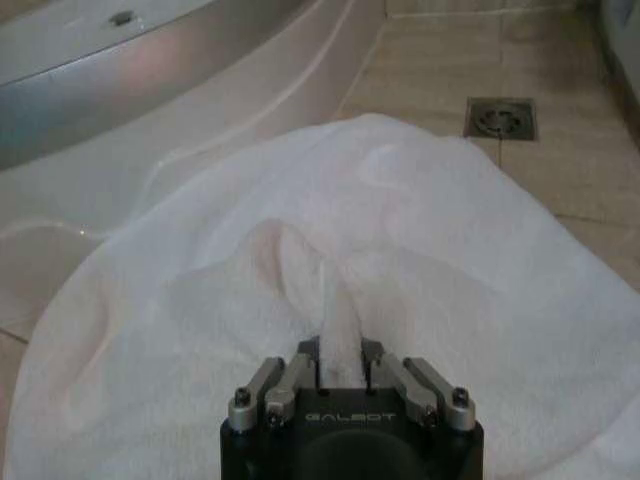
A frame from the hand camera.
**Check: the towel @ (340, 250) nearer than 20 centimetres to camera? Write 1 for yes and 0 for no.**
0

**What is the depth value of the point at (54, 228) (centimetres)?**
33.4 centimetres

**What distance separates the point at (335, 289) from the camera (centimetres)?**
21.0 centimetres

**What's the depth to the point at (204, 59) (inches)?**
14.4 inches

